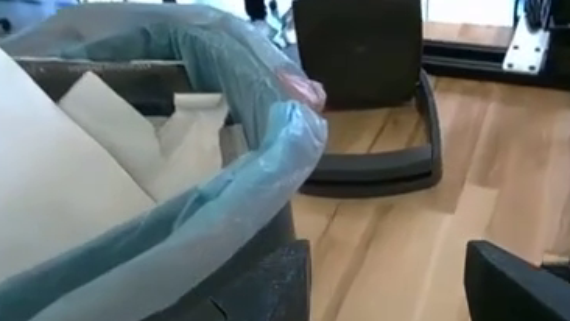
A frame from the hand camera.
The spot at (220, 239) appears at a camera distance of 18.0 cm.
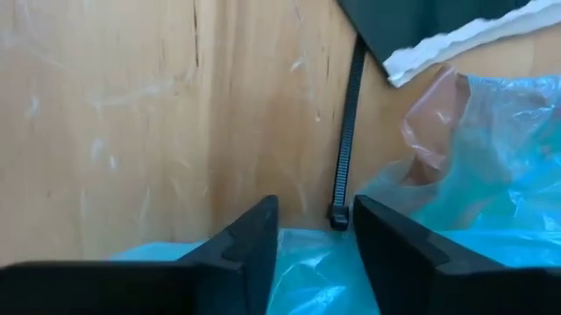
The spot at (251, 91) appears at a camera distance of 10.7 cm.
